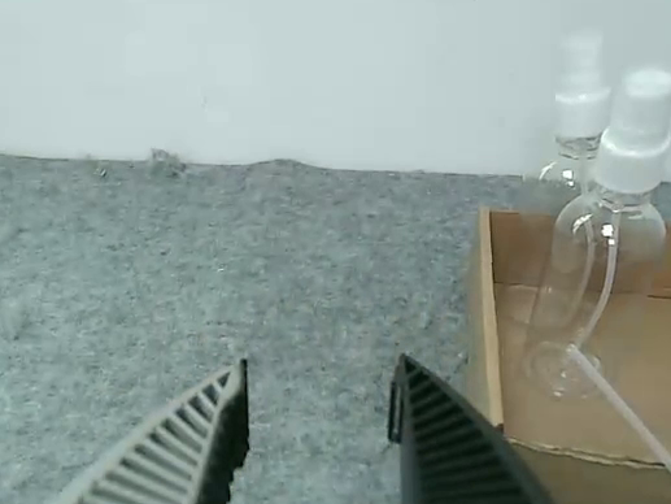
Check whether the distance from the camera to the spot at pixel (469,8) is below 700 mm. Write 1 for yes and 0 for no. 1
Which object lies further away from the lens, the spot at pixel (121,321) or the spot at pixel (505,101)? Reply in plain English. Looks like the spot at pixel (505,101).
How far back from the lens is the spot at pixel (536,256)? No need to be exact. Reply in plain English. The camera is 334 mm from the spot at pixel (536,256).
is the spot at pixel (637,208) behind the spot at pixel (147,237) depth-wise
Write 1 for yes and 0 for no. 0
How far is the spot at pixel (284,242) from me, looking through this camera? No need to be exact. Reply in plain English. The spot at pixel (284,242) sits about 390 mm away.
